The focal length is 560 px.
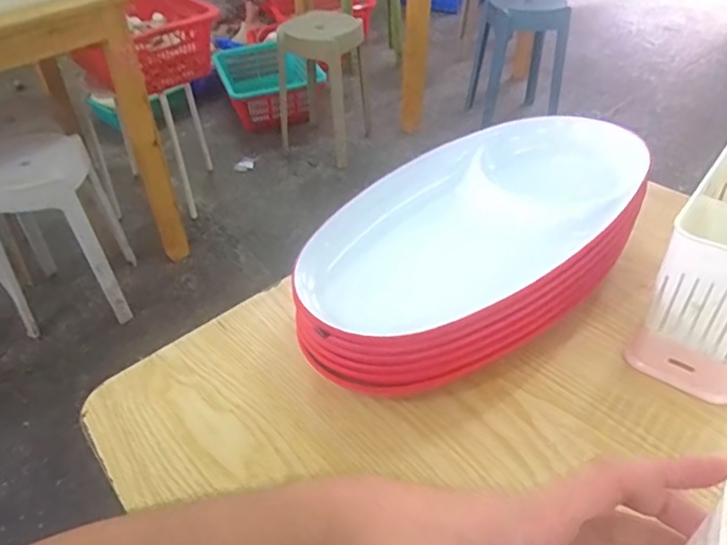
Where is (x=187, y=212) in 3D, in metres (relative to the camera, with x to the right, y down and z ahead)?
(-0.605, -0.205, 1.894)

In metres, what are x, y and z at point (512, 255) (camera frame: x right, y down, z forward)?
(0.124, -0.014, 0.489)

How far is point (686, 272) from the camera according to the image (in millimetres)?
384

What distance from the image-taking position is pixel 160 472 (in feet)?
1.282

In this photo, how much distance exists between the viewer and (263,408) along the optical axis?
0.431m

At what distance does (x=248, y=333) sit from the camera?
490mm

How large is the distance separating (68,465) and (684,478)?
4.325 feet

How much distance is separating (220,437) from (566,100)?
8.806ft

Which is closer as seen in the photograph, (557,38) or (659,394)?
(659,394)

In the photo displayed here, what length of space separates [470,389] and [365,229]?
15.4cm

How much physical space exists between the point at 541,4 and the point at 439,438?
6.955ft

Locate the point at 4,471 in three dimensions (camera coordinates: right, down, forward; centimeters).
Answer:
(-80.5, 44.6, 120.0)

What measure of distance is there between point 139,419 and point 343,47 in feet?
5.817

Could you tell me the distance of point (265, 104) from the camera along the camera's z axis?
248.1 cm

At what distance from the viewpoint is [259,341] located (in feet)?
1.587

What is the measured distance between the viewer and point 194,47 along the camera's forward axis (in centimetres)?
161.1

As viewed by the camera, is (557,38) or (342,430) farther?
(557,38)

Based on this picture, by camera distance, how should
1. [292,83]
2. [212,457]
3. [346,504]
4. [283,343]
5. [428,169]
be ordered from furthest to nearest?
[292,83], [428,169], [283,343], [212,457], [346,504]

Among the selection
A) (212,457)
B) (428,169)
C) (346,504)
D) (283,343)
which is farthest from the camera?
(428,169)

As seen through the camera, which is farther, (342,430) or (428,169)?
(428,169)

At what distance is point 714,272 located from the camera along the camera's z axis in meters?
0.374

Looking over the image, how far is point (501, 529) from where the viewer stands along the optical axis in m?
0.255

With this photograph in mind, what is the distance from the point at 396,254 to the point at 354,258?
39 millimetres
